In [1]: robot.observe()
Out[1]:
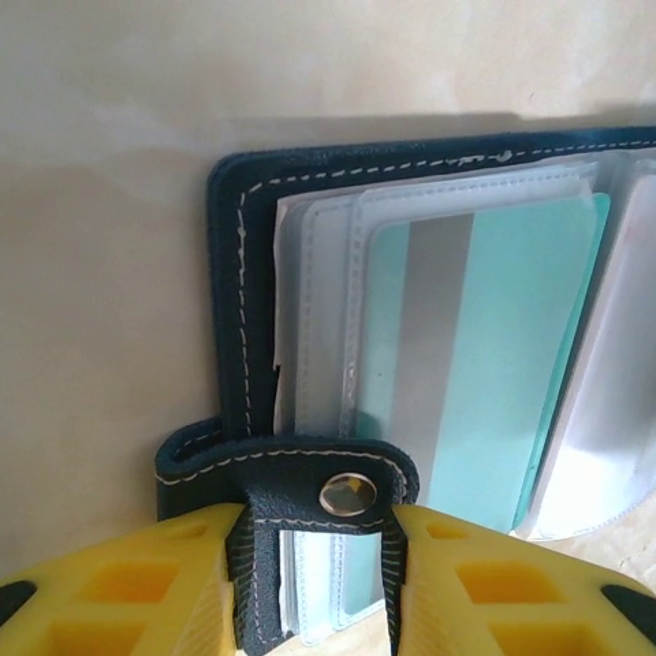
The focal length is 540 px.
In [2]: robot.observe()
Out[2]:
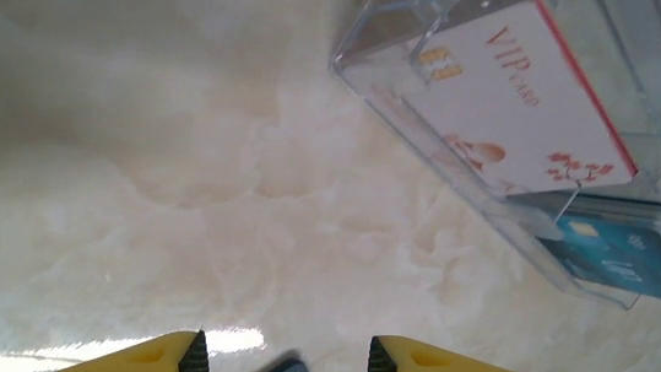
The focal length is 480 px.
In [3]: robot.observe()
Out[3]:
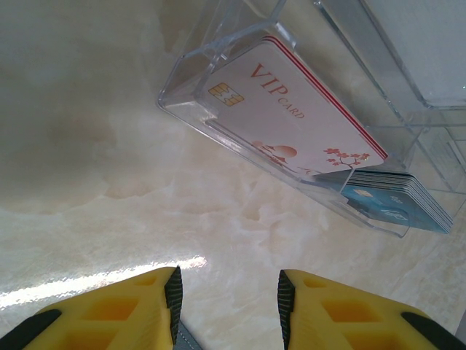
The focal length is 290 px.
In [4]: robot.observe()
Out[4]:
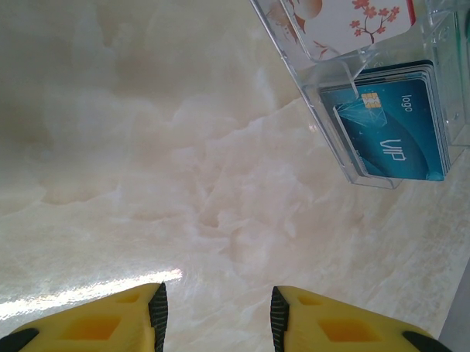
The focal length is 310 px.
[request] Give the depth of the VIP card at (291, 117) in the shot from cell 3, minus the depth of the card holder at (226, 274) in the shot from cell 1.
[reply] 35 millimetres
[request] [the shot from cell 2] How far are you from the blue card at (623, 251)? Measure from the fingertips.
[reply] About 167 millimetres
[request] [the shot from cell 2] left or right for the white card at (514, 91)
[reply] Right
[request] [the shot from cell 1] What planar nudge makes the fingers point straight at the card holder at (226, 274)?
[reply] Left 13 millimetres, then up 47 millimetres
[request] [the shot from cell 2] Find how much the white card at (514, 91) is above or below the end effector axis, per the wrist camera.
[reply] Up 36 millimetres
